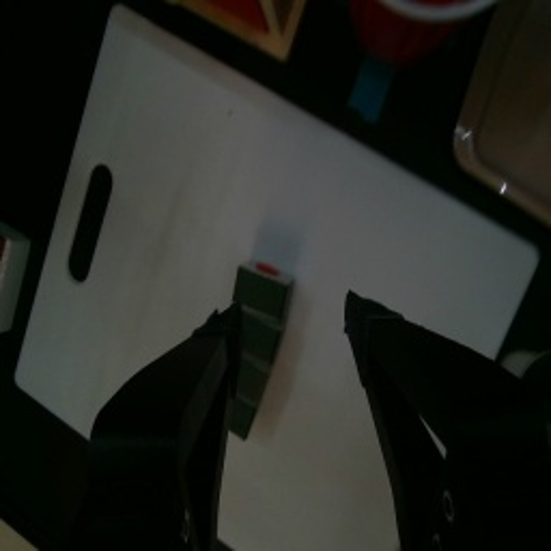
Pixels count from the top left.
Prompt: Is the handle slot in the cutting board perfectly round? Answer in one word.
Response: Elongated

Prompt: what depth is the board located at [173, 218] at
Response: Judging by eye, the board located at [173, 218] is 27.5 cm from the camera.

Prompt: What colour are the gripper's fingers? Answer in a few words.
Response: They are black.

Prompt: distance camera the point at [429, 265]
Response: The point at [429, 265] appears at a camera distance of 24.5 cm.

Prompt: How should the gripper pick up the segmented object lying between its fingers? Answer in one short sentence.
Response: Close the fingers gently on its long sides so the segments don't get crushed or come apart.

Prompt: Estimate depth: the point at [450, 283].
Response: Along the camera's viewing axis, the point at [450, 283] is 24.3 cm out.

